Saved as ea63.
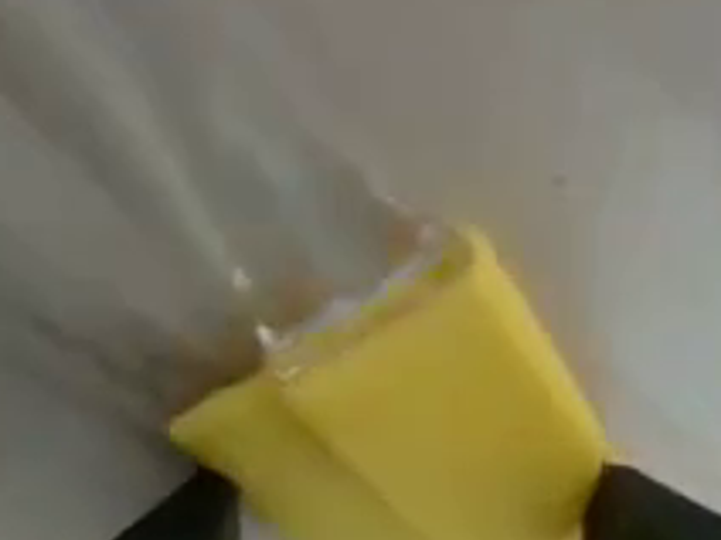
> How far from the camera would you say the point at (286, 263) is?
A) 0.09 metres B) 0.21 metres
A) 0.09 metres
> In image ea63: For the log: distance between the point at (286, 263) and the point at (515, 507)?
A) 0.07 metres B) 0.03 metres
B) 0.03 metres
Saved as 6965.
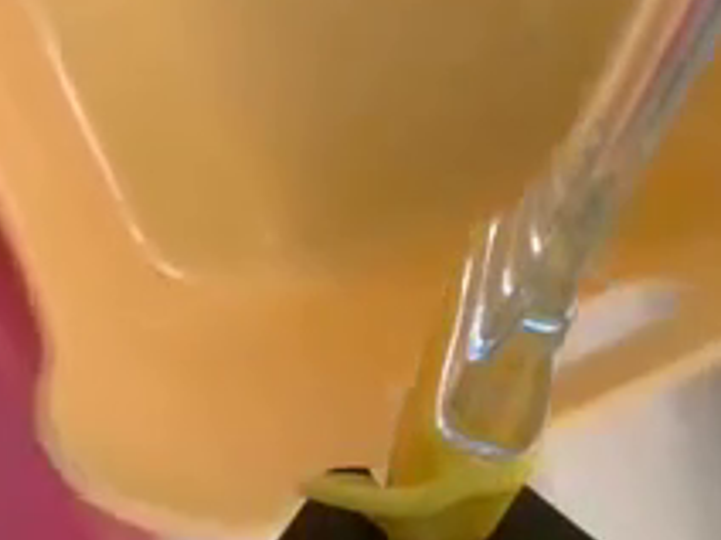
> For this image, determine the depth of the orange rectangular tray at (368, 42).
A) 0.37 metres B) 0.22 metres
B) 0.22 metres
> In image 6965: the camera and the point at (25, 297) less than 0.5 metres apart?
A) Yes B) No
A) Yes
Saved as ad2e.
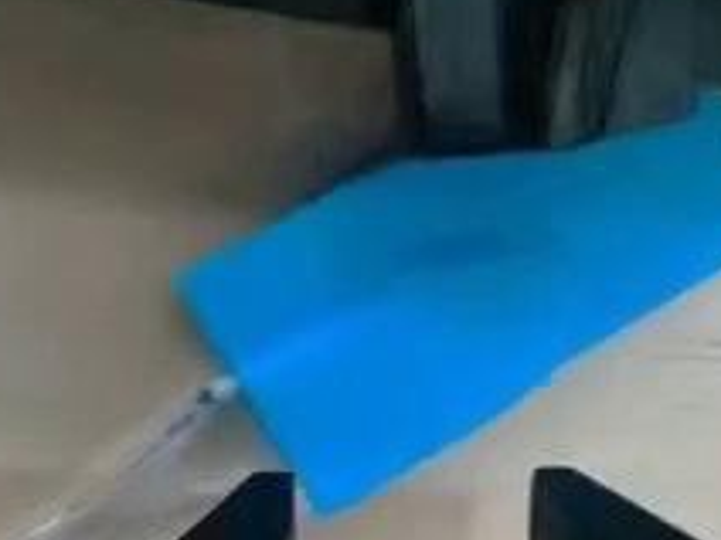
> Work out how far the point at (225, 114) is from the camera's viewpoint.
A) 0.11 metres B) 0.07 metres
A) 0.11 metres
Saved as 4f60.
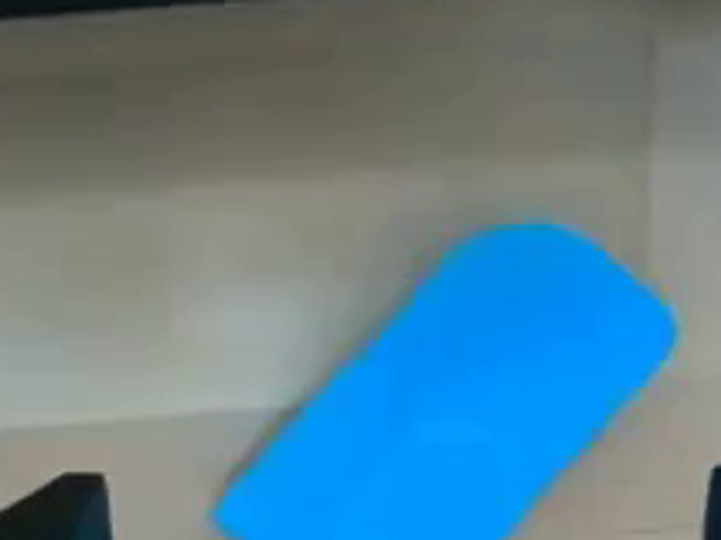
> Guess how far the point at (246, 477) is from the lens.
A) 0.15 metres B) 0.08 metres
A) 0.15 metres
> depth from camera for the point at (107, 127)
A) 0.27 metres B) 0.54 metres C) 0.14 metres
C) 0.14 metres
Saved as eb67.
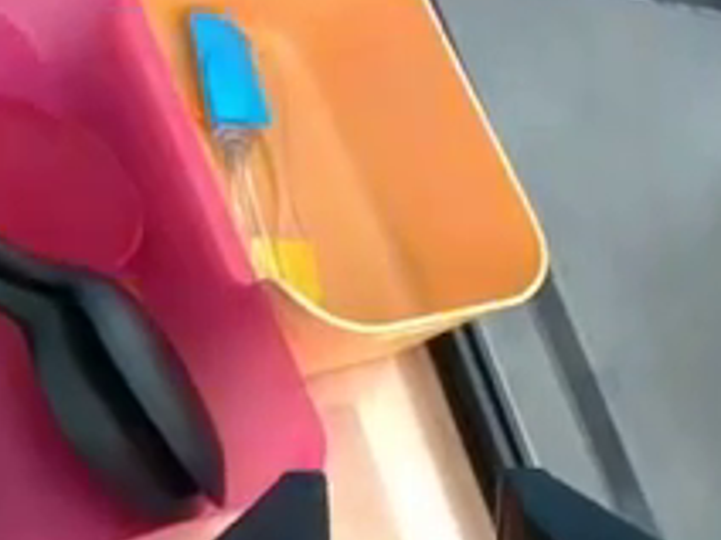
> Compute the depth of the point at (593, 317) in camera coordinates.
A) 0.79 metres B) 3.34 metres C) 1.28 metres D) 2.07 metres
D) 2.07 metres
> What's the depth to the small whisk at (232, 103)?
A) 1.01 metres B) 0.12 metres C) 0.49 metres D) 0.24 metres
C) 0.49 metres
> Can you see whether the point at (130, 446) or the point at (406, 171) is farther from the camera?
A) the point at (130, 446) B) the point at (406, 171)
B) the point at (406, 171)
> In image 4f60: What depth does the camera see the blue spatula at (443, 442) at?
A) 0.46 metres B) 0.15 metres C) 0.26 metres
B) 0.15 metres
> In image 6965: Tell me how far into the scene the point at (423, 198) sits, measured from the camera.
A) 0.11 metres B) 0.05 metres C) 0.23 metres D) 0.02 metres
C) 0.23 metres
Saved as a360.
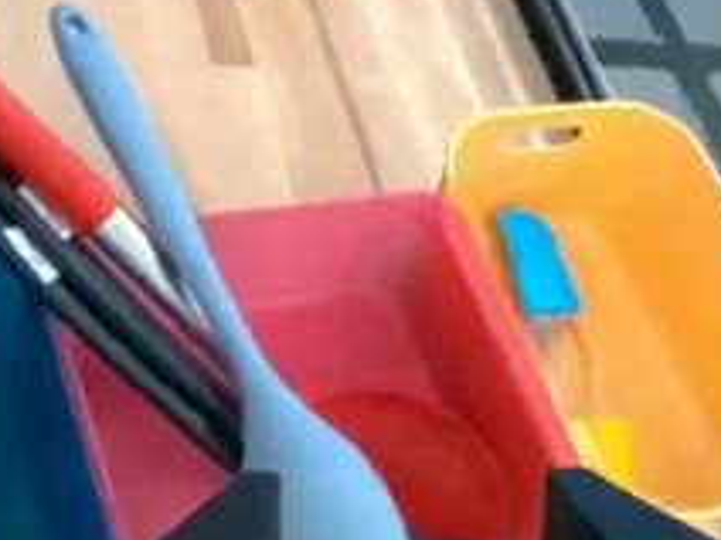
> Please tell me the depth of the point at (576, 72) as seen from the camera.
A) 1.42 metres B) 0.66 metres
B) 0.66 metres
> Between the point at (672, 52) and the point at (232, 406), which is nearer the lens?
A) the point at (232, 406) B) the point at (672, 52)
A) the point at (232, 406)
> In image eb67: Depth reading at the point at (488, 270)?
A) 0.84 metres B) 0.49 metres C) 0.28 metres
B) 0.49 metres
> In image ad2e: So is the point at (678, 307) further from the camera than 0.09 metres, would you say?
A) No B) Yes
B) Yes
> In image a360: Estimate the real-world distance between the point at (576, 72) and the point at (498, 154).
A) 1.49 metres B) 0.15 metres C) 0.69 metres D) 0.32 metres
B) 0.15 metres
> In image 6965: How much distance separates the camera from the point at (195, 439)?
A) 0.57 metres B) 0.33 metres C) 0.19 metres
C) 0.19 metres
